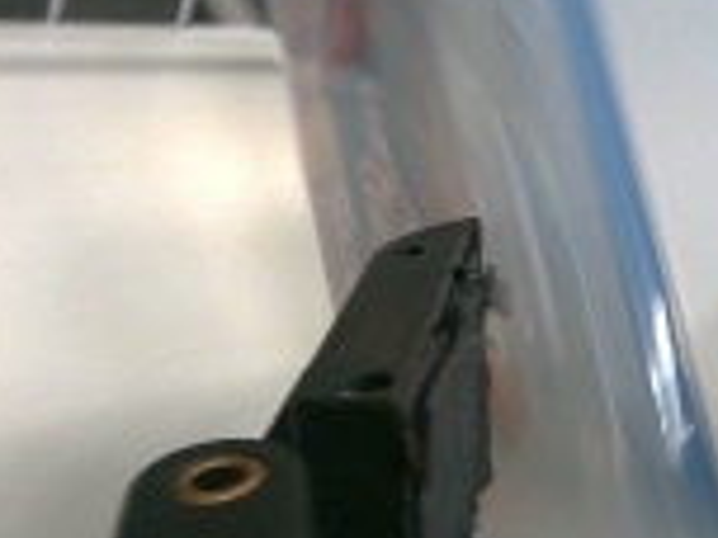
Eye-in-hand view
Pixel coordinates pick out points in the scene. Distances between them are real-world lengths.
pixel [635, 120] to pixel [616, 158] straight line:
0.5 centimetres
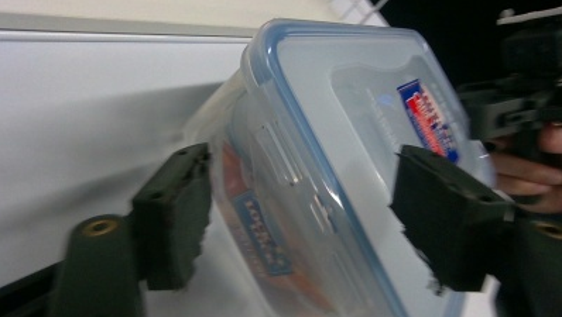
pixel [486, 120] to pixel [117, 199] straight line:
23.0 centimetres
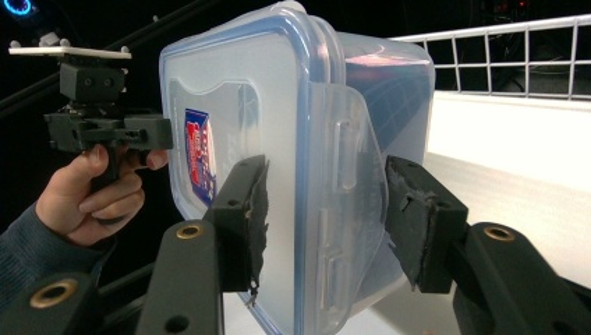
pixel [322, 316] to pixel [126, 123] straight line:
21.0 centimetres
